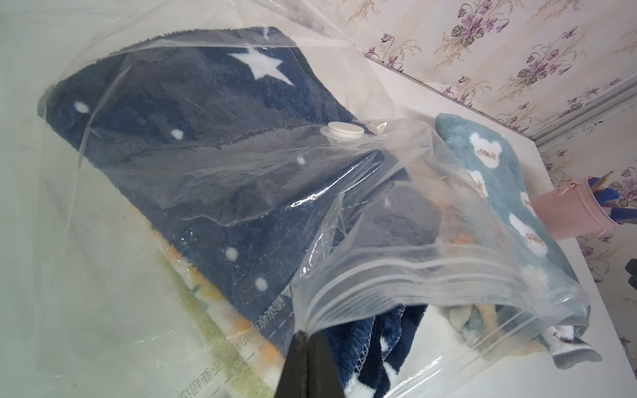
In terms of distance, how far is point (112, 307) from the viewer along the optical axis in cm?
21.1

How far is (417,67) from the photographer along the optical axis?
1.975ft

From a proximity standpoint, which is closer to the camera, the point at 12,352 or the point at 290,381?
the point at 290,381

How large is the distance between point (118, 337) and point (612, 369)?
30.11 inches

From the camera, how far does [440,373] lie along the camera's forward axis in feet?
1.065

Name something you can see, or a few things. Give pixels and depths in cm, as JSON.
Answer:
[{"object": "navy star blanket", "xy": [204, 128], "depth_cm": 22.6}]

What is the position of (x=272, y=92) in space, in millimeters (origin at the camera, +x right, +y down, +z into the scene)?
(-49, -105, 272)

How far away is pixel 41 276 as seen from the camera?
0.199 m

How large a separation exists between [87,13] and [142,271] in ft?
0.979

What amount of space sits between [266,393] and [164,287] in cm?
12.2

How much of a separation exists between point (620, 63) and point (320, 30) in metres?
0.680

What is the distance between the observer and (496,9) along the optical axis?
20.08 inches

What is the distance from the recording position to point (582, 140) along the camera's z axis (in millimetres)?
707

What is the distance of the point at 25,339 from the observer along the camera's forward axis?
0.183 metres

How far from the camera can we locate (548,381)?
40.2 cm

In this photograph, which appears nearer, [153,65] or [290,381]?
[290,381]

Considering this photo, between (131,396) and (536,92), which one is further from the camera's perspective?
(536,92)

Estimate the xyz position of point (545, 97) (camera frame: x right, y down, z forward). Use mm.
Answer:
(576, -242, 677)
